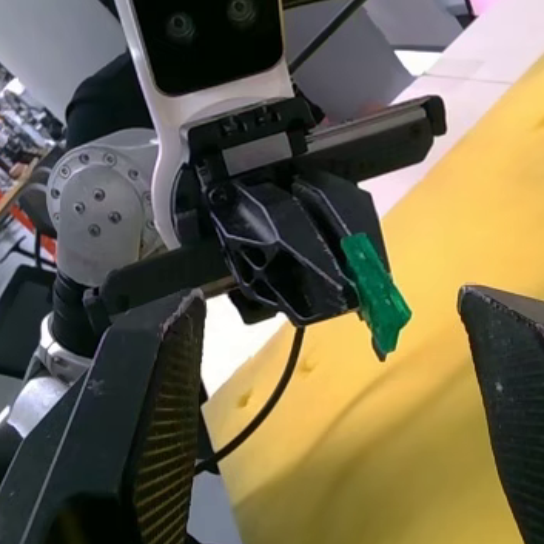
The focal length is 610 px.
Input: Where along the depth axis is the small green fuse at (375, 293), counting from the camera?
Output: 108 millimetres
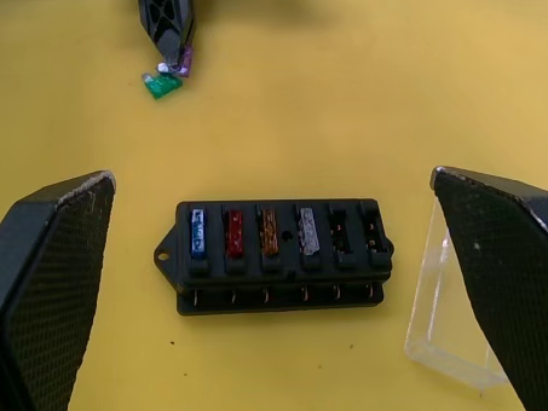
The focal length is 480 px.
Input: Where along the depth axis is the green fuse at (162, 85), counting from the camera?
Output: 250 millimetres
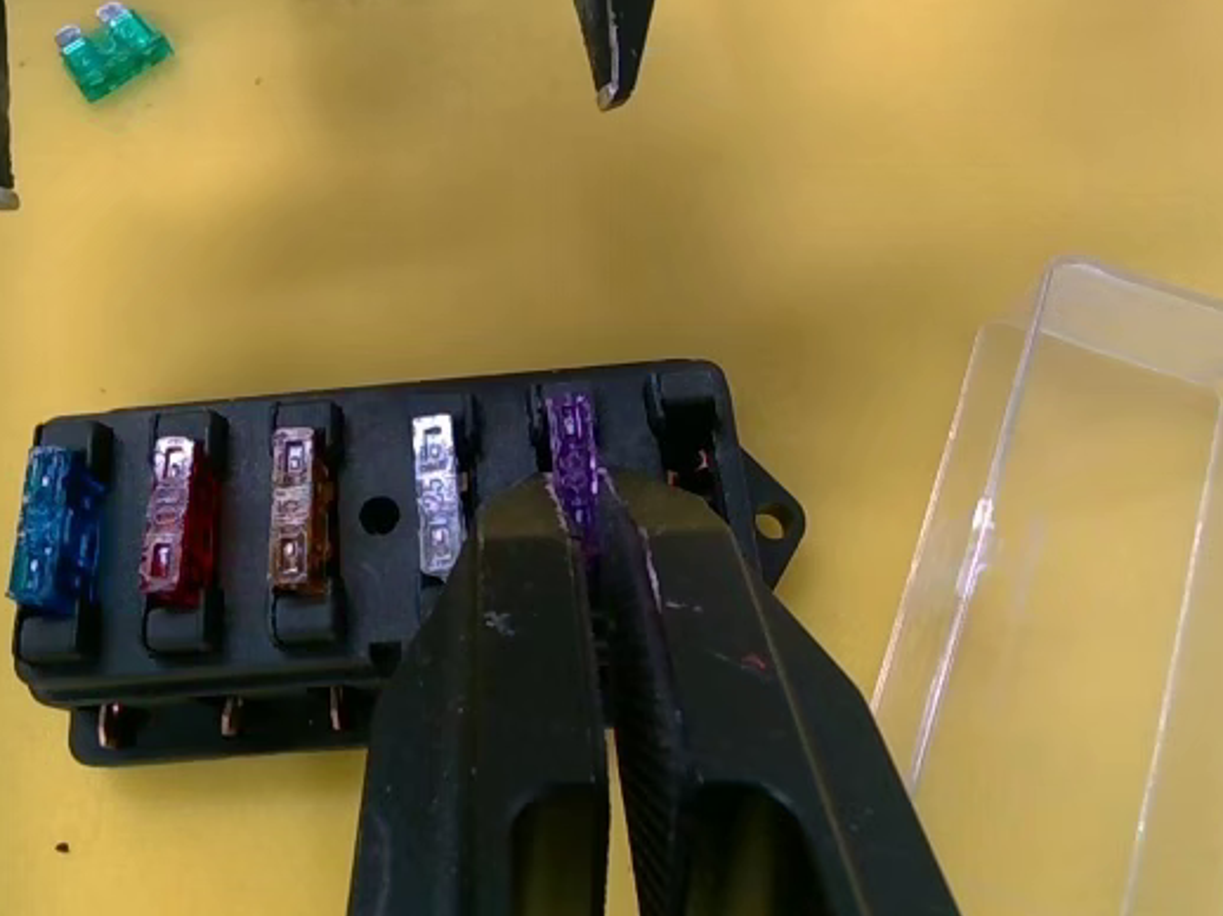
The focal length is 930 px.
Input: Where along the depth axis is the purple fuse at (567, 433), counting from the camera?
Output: 107 millimetres
